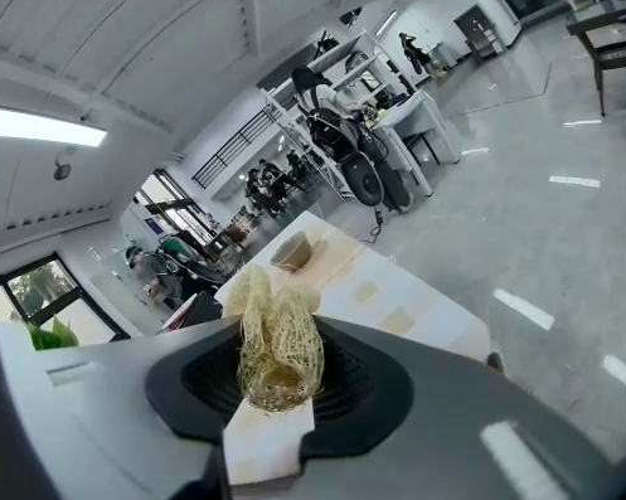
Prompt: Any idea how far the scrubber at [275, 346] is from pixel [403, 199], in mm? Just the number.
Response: 1798

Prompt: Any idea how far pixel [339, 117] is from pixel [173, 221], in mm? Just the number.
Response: 4304

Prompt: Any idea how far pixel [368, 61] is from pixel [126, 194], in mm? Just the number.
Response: 4471

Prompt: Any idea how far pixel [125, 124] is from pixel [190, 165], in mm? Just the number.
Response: 2682

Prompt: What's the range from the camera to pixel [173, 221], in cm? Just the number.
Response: 367.8

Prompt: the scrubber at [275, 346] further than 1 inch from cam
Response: yes

